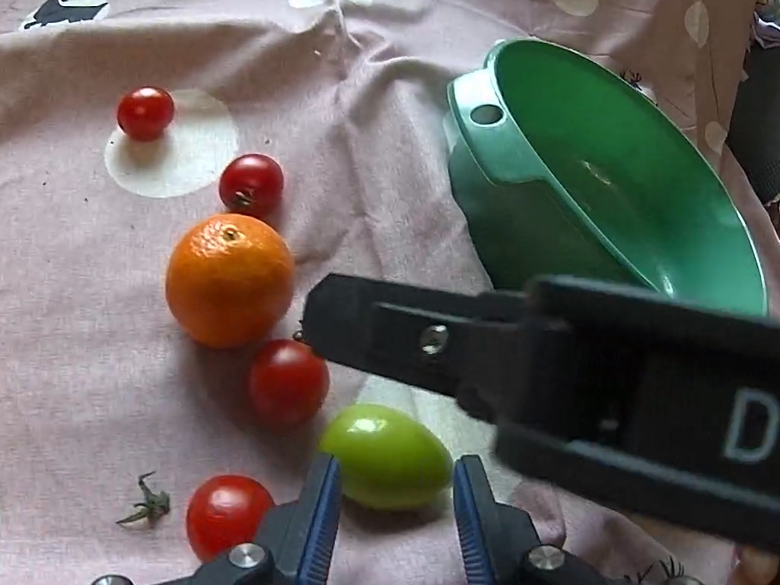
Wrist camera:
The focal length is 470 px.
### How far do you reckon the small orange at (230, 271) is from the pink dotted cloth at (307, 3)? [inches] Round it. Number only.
10

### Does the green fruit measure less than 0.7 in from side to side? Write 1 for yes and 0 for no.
0

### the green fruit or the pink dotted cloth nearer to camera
green fruit

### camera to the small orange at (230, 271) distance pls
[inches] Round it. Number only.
5

